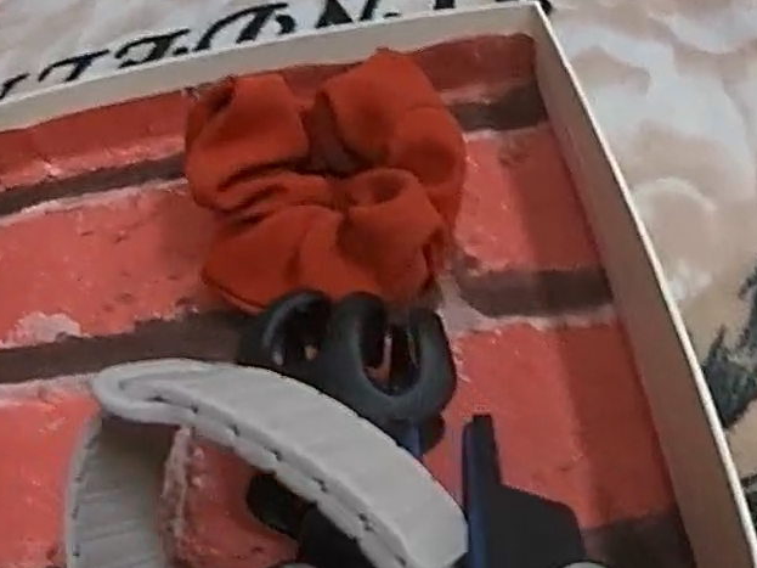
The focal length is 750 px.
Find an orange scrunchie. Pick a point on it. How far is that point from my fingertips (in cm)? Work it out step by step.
Where the fingertips would meet: at (441, 448), depth ≈ 12.9 cm
Orange scrunchie: at (342, 193), depth ≈ 19.8 cm
Ahead = object depth - fingertip depth = 19.8 - 12.9 = 6.9 cm
Right of the fingertips ≈ -2.6 cm
Down from the fingertips ≈ -4.9 cm
Total distance = √(ahead² + right² + down²) = √(6.9² + (-2.6)² + (-4.9)²) = 8.9 cm
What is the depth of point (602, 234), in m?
0.200
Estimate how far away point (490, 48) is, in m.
0.254
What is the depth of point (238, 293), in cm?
19.3
